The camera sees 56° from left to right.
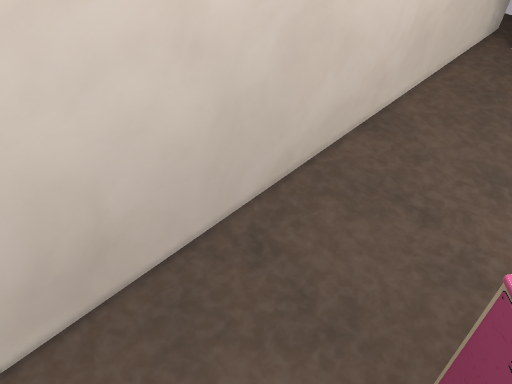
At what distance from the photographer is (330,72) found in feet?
5.71

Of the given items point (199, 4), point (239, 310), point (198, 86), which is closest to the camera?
point (199, 4)

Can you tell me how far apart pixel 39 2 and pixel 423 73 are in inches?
82.07

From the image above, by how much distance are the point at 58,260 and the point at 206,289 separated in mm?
465

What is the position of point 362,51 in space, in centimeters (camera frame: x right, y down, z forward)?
(40.5, -53.4, 184.5)

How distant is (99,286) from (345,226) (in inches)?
33.65

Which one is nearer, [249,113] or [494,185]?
[249,113]

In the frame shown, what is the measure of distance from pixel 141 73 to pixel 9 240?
46.4cm

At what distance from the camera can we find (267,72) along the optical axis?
4.752ft

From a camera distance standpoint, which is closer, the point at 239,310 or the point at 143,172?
the point at 143,172

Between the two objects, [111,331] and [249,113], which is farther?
[249,113]

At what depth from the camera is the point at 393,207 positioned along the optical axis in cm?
182.3

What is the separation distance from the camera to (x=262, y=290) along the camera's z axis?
1504 mm

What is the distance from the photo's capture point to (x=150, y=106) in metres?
1.16

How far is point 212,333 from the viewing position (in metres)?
1.38

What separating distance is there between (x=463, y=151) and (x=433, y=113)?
0.29 metres

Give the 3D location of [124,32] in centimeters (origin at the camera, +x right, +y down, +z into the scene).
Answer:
(-27.0, -32.7, 99.5)

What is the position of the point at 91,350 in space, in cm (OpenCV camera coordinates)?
(-44.7, 43.1, 131.9)

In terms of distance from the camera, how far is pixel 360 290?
1533 mm

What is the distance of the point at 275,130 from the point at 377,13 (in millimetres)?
593

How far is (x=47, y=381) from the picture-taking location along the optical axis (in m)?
1.25

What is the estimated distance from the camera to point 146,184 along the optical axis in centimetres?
129.8

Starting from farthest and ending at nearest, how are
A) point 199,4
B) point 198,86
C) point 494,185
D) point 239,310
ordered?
point 494,185 → point 239,310 → point 198,86 → point 199,4
